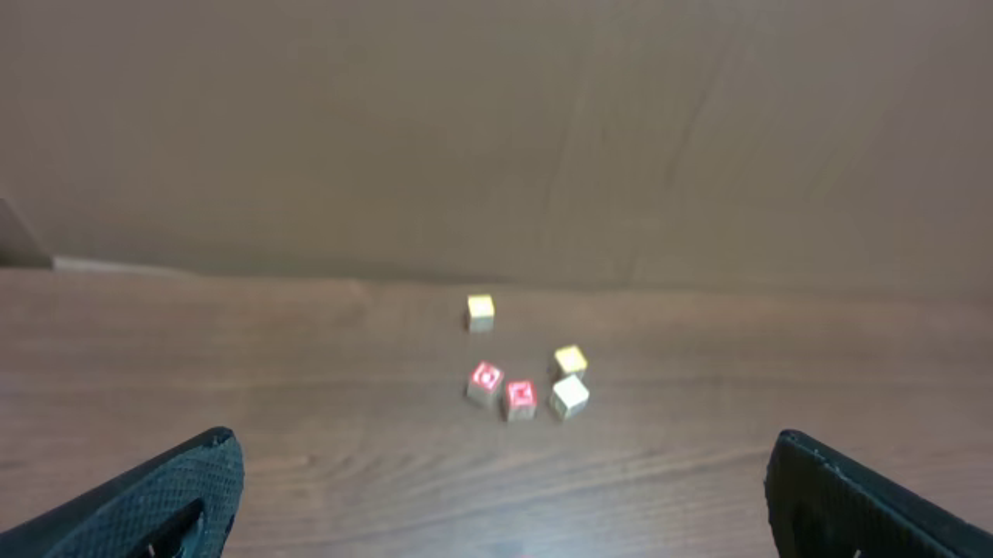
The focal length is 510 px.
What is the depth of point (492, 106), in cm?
52.9
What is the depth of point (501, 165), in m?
0.580
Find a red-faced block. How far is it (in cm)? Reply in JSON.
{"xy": [487, 377], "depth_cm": 55.5}
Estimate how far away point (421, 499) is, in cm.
48.2
